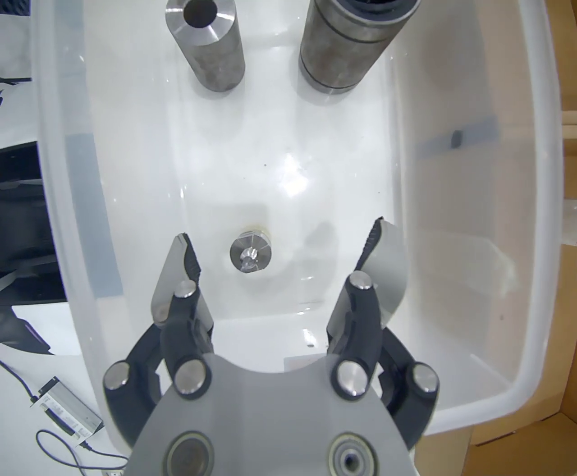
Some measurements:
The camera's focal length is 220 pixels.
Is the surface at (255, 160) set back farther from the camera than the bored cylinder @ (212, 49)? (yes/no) yes
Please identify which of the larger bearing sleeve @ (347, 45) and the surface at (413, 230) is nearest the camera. the larger bearing sleeve @ (347, 45)
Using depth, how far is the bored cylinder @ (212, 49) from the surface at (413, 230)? 18.0 centimetres
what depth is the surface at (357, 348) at 6.5 centimetres
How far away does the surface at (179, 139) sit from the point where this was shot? 16.1 centimetres
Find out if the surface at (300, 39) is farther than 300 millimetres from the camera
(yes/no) no
